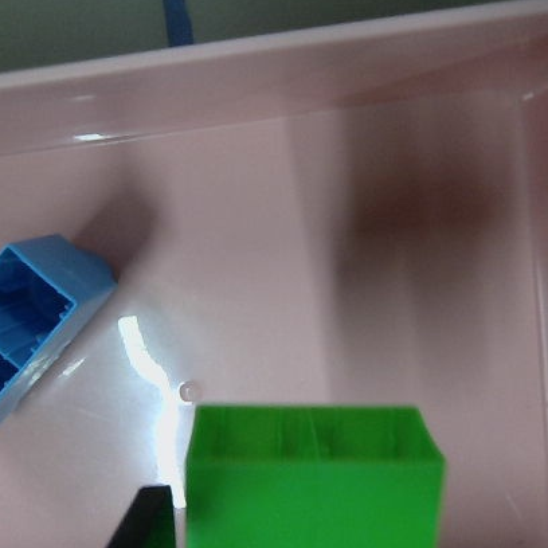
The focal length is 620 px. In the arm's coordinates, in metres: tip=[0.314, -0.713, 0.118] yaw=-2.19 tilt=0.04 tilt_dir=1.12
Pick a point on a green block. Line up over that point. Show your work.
Green block: pixel (313, 492)
Spot straight below the gripper: (361, 500)
Gap right in the picture ≈ -0.011 m
Gap up in the picture ≈ 0.009 m
Picture right, in the arm's axes = (cos(yaw), sin(yaw)) = (cos(-2.19), sin(-2.19)) = (-0.580, -0.814)
Picture up, in the arm's axes = (-sin(yaw), cos(yaw)) = (0.814, -0.580)
Move = gap right × picture right + gap up × picture up = -0.011 × (-0.580, -0.814) + 0.009 × (0.814, -0.580) = (0.014, 0.004) m
New position = tip + move = (0.314, -0.713) + (0.014, 0.004) = (0.328, -0.709) m
Length of the move = √(0.014² + 0.004²) = 0.015 m
Lined up already (within 0.02 m)? 0.015 < 0.02, so yes
